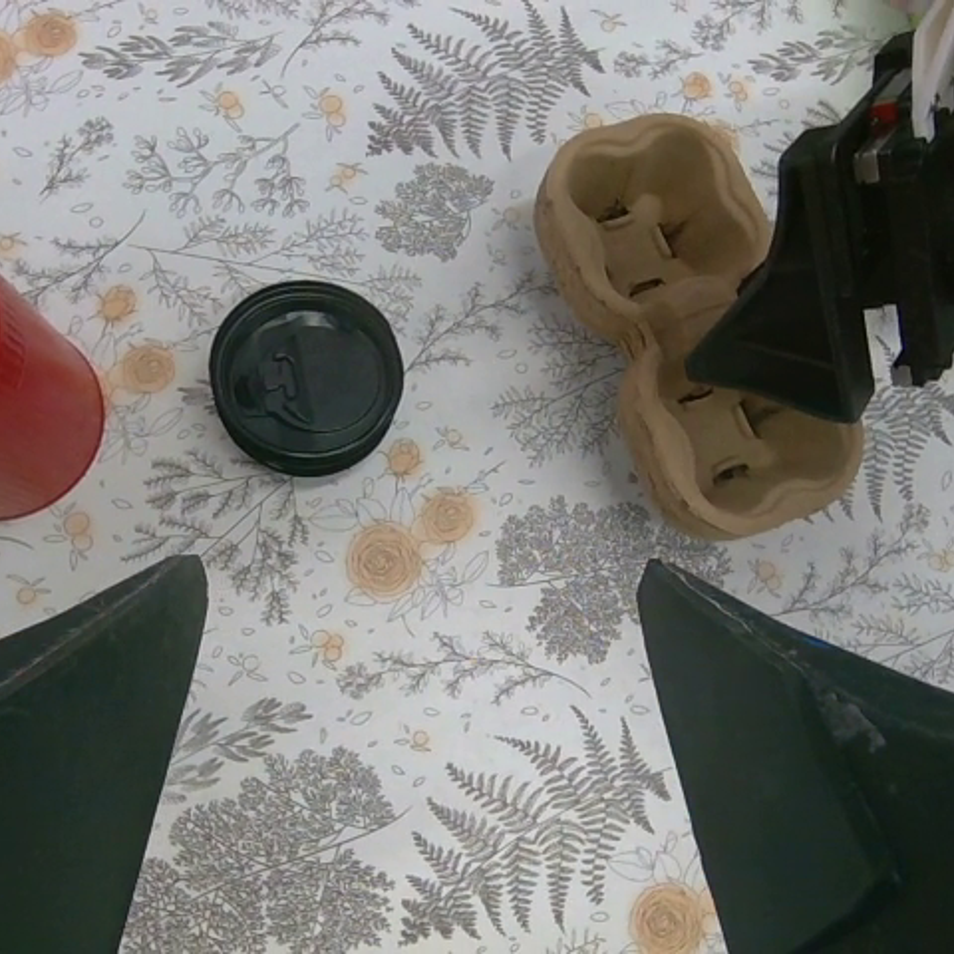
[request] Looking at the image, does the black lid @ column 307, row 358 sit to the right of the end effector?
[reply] no
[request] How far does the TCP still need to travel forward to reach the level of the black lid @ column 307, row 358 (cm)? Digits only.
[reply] 21.4
